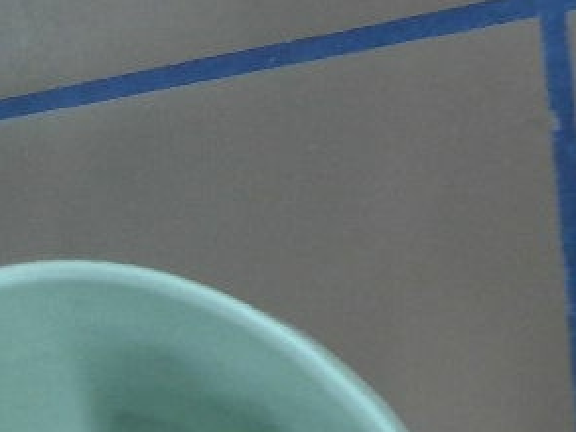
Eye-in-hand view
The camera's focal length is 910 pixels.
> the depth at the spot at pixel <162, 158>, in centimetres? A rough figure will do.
Approx. 41 cm
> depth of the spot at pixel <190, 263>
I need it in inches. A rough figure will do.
Approx. 16 in
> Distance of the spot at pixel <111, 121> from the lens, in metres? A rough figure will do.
Approx. 0.43 m
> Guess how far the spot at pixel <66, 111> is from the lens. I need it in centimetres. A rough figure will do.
Approx. 44 cm
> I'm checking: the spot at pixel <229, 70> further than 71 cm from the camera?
No
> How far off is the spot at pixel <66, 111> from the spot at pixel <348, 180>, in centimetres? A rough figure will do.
Approx. 15 cm
